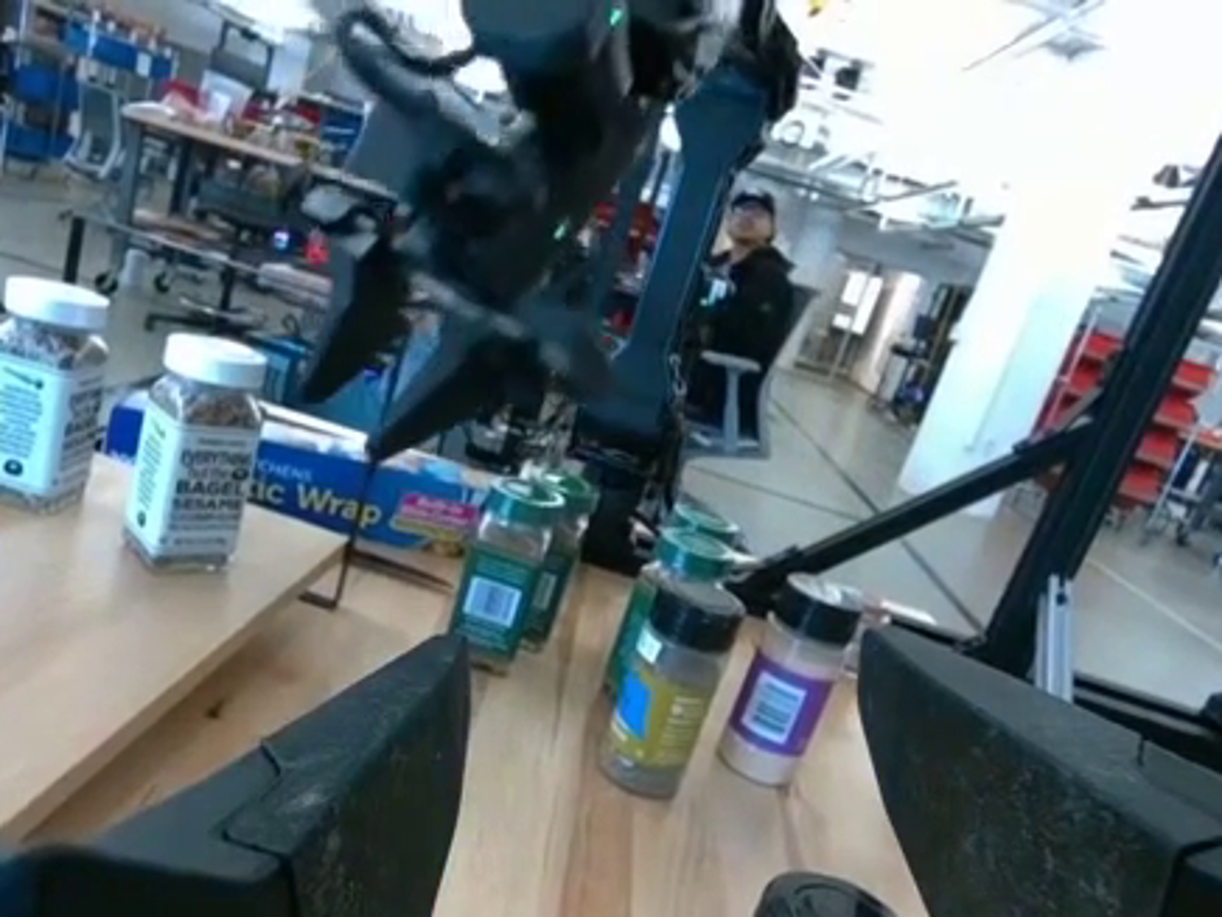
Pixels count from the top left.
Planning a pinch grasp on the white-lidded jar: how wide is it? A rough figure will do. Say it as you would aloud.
Fifty-five millimetres.
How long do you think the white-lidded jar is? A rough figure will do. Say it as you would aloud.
One hundred fifteen millimetres.
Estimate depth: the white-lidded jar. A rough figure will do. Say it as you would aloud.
Four hundred twenty-nine millimetres.
